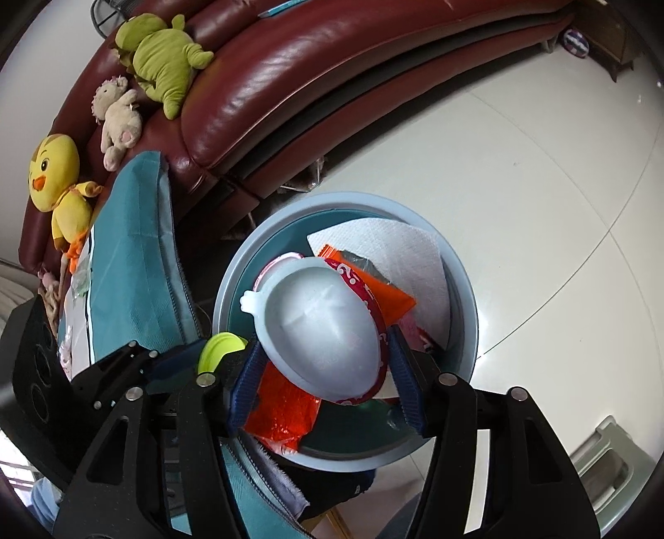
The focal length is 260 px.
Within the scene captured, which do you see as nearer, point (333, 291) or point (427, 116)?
point (333, 291)

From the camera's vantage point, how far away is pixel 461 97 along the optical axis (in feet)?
2.085

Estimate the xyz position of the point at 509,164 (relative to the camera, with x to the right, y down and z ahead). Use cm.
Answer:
(50.2, -28.6, 53.4)

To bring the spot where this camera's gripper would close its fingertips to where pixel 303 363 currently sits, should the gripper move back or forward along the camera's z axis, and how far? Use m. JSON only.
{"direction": "back", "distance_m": 0.023}

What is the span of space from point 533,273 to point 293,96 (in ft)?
2.180

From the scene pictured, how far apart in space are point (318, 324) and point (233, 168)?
0.549 m

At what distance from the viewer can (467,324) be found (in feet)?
0.482

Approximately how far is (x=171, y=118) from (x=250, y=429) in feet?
2.428

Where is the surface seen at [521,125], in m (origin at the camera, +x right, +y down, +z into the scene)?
(0.602, -0.443, 0.532)

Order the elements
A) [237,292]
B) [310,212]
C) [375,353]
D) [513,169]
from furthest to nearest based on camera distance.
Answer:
[513,169], [237,292], [310,212], [375,353]

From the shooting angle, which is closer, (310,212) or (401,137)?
(310,212)

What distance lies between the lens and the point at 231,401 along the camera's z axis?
6.8 centimetres

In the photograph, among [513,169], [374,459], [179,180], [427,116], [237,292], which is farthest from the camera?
[427,116]

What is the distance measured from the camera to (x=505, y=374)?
0.439 metres

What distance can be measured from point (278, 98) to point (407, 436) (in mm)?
561

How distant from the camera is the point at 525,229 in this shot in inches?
19.24

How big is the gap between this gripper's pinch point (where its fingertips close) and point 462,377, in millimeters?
95

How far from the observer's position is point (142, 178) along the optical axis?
1.130 ft

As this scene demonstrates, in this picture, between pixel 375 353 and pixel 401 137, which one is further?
pixel 401 137

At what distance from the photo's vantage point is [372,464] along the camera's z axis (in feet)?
0.477

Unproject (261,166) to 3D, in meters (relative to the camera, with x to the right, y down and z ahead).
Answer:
(-0.164, -0.249, 0.581)

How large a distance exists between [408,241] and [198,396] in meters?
0.173

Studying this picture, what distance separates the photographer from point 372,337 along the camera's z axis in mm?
111

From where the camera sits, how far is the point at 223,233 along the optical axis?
73.2 centimetres

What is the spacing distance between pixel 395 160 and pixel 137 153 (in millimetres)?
768

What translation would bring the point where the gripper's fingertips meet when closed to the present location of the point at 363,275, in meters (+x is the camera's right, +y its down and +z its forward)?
(0.028, -0.030, 0.078)

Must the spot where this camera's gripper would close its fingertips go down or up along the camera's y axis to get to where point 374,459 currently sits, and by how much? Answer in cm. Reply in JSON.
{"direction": "down", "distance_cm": 10.4}
